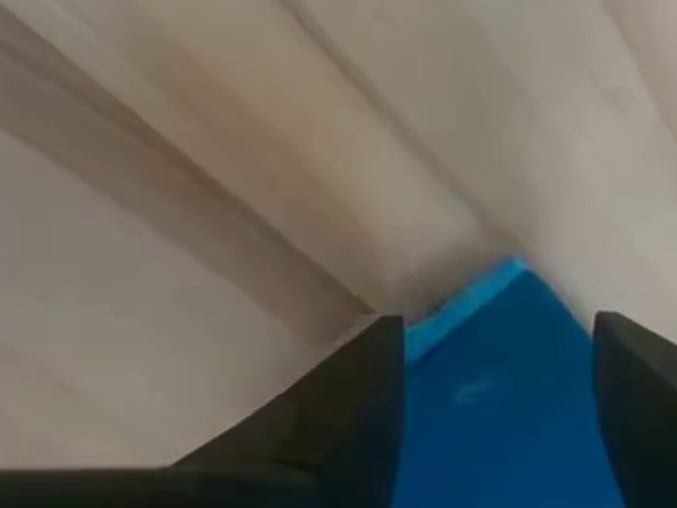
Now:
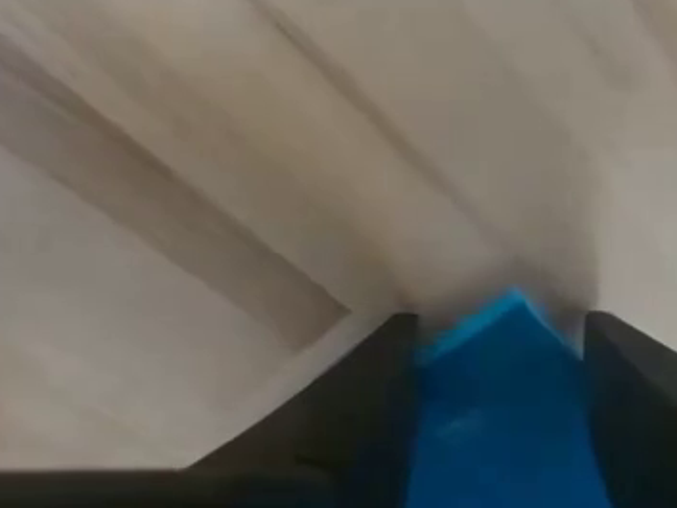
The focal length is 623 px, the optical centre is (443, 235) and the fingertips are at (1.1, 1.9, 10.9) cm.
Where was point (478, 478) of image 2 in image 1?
[486, 449]
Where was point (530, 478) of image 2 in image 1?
[529, 445]
